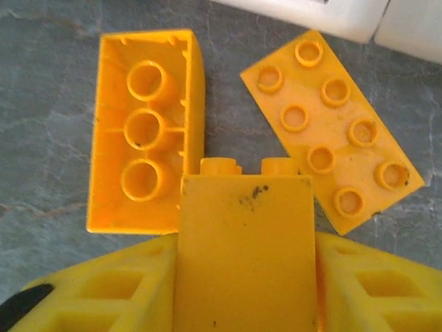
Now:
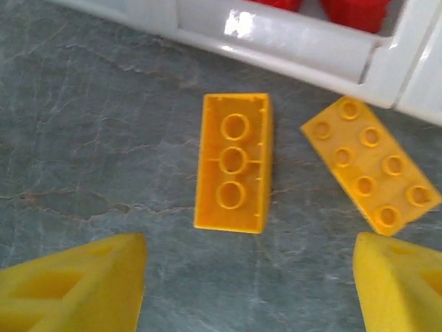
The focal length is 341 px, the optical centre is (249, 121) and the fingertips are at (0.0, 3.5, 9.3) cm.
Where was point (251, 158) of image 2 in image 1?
[170, 124]
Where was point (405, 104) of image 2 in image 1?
[390, 31]
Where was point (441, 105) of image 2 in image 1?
out of view
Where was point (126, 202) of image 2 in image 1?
[1, 202]
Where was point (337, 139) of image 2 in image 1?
[289, 92]
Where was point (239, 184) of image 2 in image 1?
[154, 164]
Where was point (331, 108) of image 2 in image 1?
[284, 50]
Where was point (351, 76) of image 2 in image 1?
out of view
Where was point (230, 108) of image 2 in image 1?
[139, 54]
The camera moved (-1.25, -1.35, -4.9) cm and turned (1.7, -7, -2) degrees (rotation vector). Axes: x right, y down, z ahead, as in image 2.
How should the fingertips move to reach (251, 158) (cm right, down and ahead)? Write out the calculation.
Same point in image 1: (170, 124)
Lens distortion: small
Corrected for the turn = (170, 124) rotated by (-1.7, 7, 2) degrees = (213, 132)
Shift in x = 213 - 251 = -38 px
Pixels from centre = 213 - 249 = -36 px
Depth = (focal length · move right - pixels from centre · move ahead) / shift = (341 · (-1.25) - (-36) · (-4.9)) / (-38) = (-426.25 - 176.4) / (-38) = -602.65 / (-38) = 15.9 cm
Right of the camera = (x - centre x) · depth / focal length = (251 - 249) · 15.9 / 341 = 0.1 cm
Down from the camera = (y - centre y) · depth / focal length = (158 - 121) · 15.9 / 341 = 1.7 cm
From the fingertips = (right, down, depth) - fingertips = (0.1, 1.7, 15.9) - (0.0, 3.5, 9.3) = (0.1, -1.8, 6.6) cm
Would closing now pinch that exact spot? no
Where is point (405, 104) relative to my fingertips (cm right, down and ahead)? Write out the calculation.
Same point in image 1: (390, 31)
Lens distortion: small
Corrected for the turn = (390, 31) rotated by (-1.7, 7, 2) degrees = (443, 43)
Shift in y = 43 - 104 = -61 px
Pixels from centre = 43 - 121 = -78 px
Depth = (focal length · move down - pixels from centre · move ahead) / shift = (341 · (-1.35) - (-78) · (-4.9)) / (-61) = (-460.35 - 382.2) / (-61) = -842.55 / (-61) = 13.8 cm
Right of the camera = (x - centre x) · depth / focal length = (405 - 249) · 13.8 / 341 = 6.3 cm
Down from the camera = (y - centre y) · depth / focal length = (104 - 121) · 13.8 / 341 = -0.7 cm
From the fingertips = (right, down, depth) - fingertips = (6.3, -0.7, 13.8) - (0.0, 3.5, 9.3) = (6.3, -4.2, 4.5) cm
Would closing now pinch that exact spot? no
